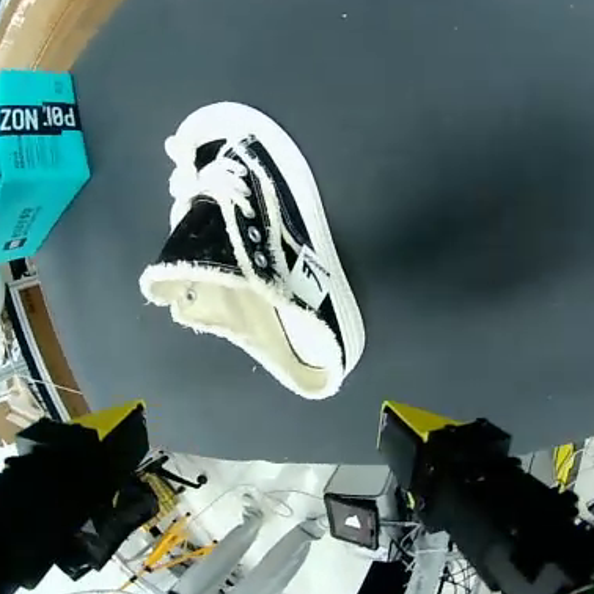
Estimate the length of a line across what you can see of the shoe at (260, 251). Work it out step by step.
Physical size ≈ 15.3 cm
Opposite edges: (212, 333), (310, 169)
Size in pixels = √((310 − 212)² + (333 − 169)²) = 191 px
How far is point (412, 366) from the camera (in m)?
0.251
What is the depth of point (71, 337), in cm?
61.7
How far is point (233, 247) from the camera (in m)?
0.198
